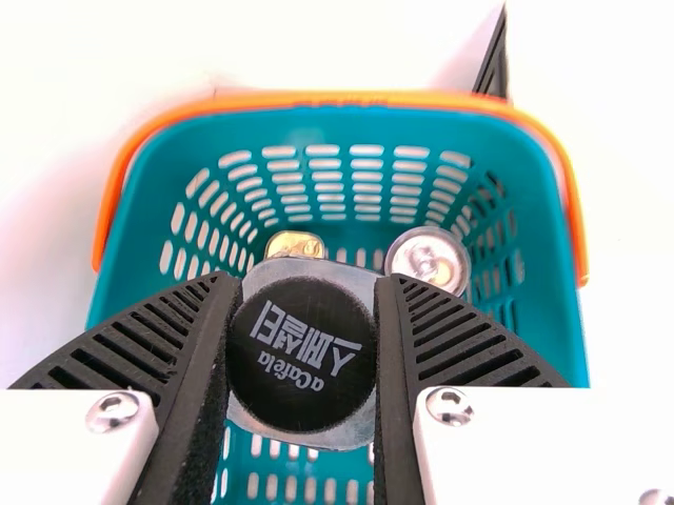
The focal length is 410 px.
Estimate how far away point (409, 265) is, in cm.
27.1
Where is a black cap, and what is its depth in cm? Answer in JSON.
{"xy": [300, 352], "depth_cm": 10.0}
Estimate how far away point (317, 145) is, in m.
0.316
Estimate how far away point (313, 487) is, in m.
0.373
